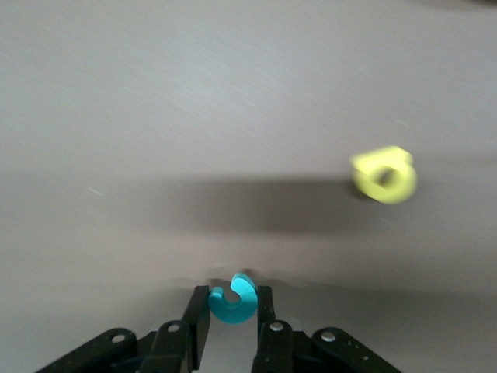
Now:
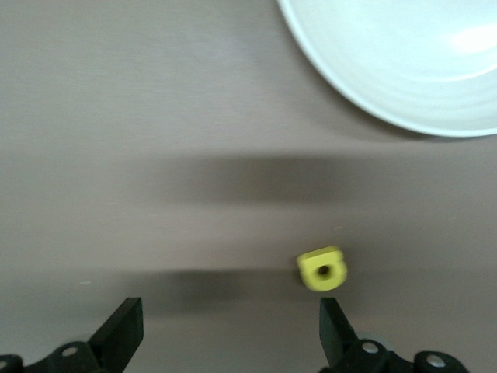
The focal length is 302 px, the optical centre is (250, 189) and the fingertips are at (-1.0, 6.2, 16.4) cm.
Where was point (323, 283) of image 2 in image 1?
[388, 194]
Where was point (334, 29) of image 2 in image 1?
out of view
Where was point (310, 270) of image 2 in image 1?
[368, 176]
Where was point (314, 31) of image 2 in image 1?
out of view
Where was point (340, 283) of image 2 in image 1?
[411, 194]
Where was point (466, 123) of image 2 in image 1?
out of view
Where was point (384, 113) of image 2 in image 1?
out of view
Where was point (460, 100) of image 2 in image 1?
out of view
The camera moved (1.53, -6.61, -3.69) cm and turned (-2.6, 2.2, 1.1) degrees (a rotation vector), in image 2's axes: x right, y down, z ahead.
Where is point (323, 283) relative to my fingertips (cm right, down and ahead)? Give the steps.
In image 1: (388, 194)
Lens distortion: small
Without the rotation = (388, 194) rotated by (2.6, -2.2, -1.1) degrees = (374, 178)
Parallax in y = 178 - 283 = -105 px
Pixels from centre = 178 - 189 = -11 px
Depth = (focal length · move down - pixels from centre · move ahead) / parallax = (302 · (-6.61) - (-11) · (-3.69)) / (-105) = (-1996.22 - 40.59) / (-105) = -2036.81 / (-105) = 19.4 cm
Right of the camera = (x - centre x) · depth / focal length = (323 - 250) · 19.4 / 302 = 4.7 cm
Down from the camera = (y - centre y) · depth / focal length = (283 - 189) · 19.4 / 302 = 6.0 cm
Offset = (right, down, depth) - fingertips = (4.7, 6.0, 19.4) - (-1.0, 6.2, 16.4) = (5.7, -0.2, 3.0) cm
Would the fingertips close on that exact spot? no
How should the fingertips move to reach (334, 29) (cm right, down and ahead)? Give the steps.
In image 1: out of view, so can't triangulate
Estimated depth ≈ 15.7 cm
Right of the camera = (x - centre x) · depth / focal length = (334 - 250) · 15.7 / 302 = 4.4 cm
Down from the camera = (y - centre y) · depth / focal length = (29 - 189) · 15.7 / 302 = -8.3 cm
Offset = (right, down, depth) - fingertips = (4.4, -8.3, 15.7) - (-1.0, 6.2, 16.4) = (5.4, -14.5, -0.7) cm
Would the fingertips close on that exact spot? no
